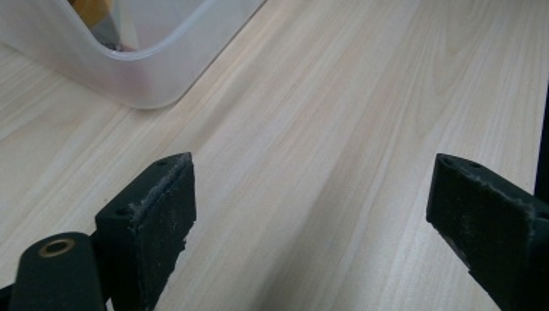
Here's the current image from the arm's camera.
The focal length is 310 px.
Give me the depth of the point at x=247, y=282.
The point at x=247, y=282 sits about 141 mm away.
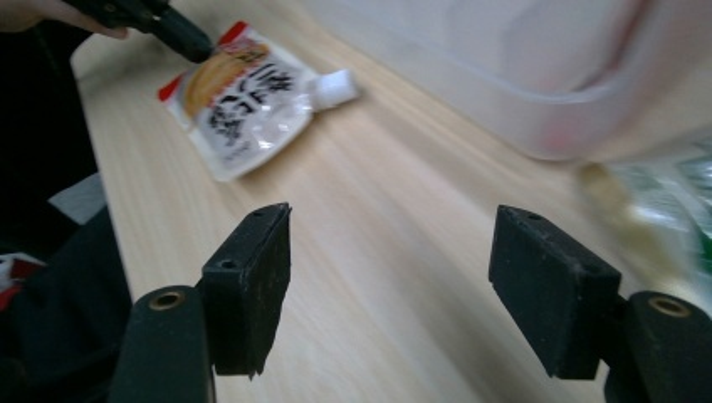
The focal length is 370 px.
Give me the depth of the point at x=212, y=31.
The point at x=212, y=31 sits about 323 mm away.
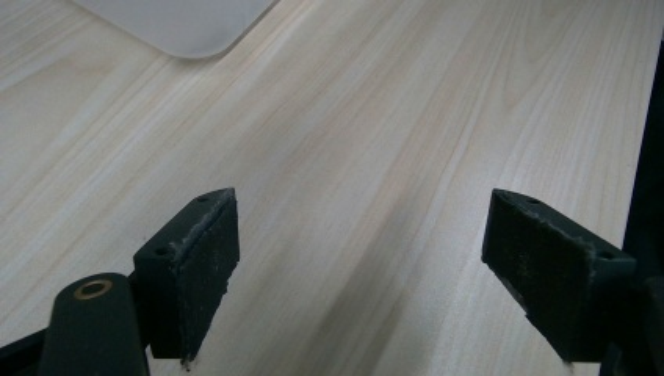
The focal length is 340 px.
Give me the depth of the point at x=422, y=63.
The point at x=422, y=63 sits about 178 mm away.
